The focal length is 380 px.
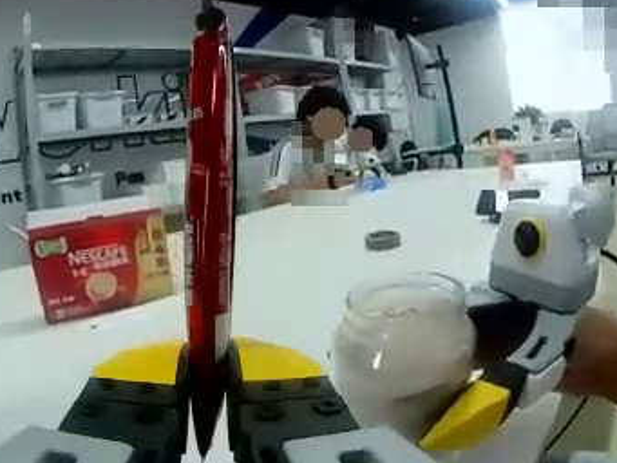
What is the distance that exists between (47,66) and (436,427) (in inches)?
110.84

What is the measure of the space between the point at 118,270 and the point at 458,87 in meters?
5.768

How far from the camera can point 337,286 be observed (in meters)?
0.647

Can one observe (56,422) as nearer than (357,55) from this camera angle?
Yes

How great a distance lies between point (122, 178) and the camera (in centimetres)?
267.5

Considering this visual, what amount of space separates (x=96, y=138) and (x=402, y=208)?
2359 millimetres

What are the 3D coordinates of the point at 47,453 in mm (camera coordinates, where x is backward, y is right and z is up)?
(-46, -40, -41)

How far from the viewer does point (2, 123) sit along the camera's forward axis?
193.3 centimetres

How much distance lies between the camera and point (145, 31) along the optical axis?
105.79 inches

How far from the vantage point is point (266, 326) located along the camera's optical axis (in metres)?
0.526

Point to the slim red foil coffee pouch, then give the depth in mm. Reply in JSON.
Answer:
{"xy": [210, 216], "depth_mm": 100}

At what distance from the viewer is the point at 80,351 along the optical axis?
44.4 cm

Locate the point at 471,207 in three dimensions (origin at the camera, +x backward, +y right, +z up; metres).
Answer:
(-1.062, 0.488, 0.053)

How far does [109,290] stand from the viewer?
58.9 centimetres

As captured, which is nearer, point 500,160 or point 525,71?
point 500,160

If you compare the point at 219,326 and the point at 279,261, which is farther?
the point at 279,261

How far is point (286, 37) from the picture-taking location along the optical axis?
145.95 inches

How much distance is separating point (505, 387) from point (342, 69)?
12.848ft
